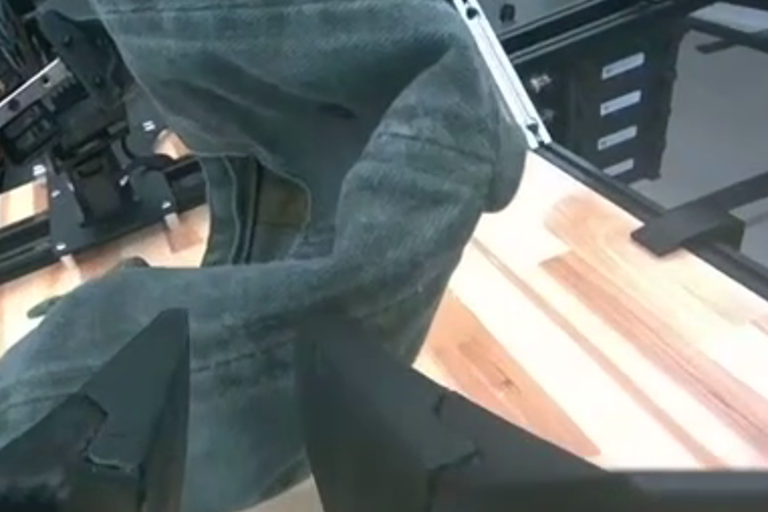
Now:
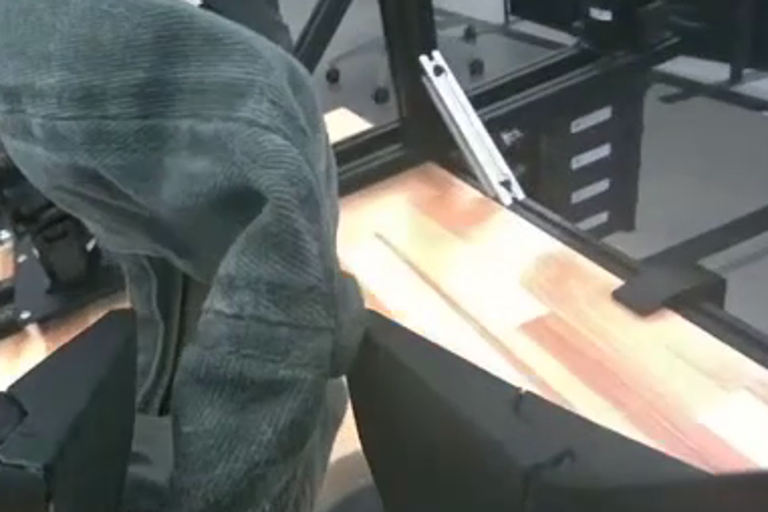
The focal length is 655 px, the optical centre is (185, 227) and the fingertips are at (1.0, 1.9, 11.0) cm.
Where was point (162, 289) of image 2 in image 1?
[241, 190]
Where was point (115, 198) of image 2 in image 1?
[227, 88]
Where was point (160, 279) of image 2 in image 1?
[239, 181]
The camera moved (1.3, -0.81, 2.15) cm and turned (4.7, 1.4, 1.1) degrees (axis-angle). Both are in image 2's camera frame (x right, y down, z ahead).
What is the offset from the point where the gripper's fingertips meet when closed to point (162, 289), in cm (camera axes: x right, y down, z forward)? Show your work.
Match in image 1: (241, 190)
Lens distortion: small
With the camera's turn undone = (241, 190) rotated by (-4.7, -1.4, -1.1) degrees = (225, 243)
Shift in x = 225 - 162 = 63 px
Pixels from centre = 225 - 185 = 40 px
Depth = (focal length * move right - pixels from centre * move ahead) / shift = (655 * 1.3 - 40 * 2.15) / 63 = (851.5 - 86) / 63 = 765.5 / 63 = 12.2 cm
Right of the camera = (x - centre x) * depth / focal length = (162 - 185) * 12.2 / 655 = -0.4 cm
Down from the camera = (y - centre y) * depth / focal length = (289 - 227) * 12.2 / 655 = 1.2 cm
From the fingertips = (right, down, depth) - fingertips = (-0.4, 1.2, 12.2) - (1.0, 1.9, 11.0) = (-1.4, -0.7, 1.2) cm
Would the fingertips close on that exact spot? maybe
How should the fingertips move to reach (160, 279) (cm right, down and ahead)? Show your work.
Match in image 1: (239, 181)
Lens distortion: small
With the camera's turn undone = (239, 181) rotated by (-4.7, -1.4, -1.1) degrees = (222, 234)
Shift in x = 222 - 160 = 62 px
Pixels from centre = 222 - 185 = 37 px
Depth = (focal length * move right - pixels from centre * move ahead) / shift = (655 * 1.3 - 37 * 2.15) / 62 = (851.5 - 79.55) / 62 = 771.95 / 62 = 12.5 cm
Right of the camera = (x - centre x) * depth / focal length = (160 - 185) * 12.5 / 655 = -0.5 cm
Down from the camera = (y - centre y) * depth / focal length = (279 - 227) * 12.5 / 655 = 1.0 cm
From the fingertips = (right, down, depth) - fingertips = (-0.5, 1.0, 12.5) - (1.0, 1.9, 11.0) = (-1.5, -0.9, 1.5) cm
Would the fingertips close on that exact spot? no
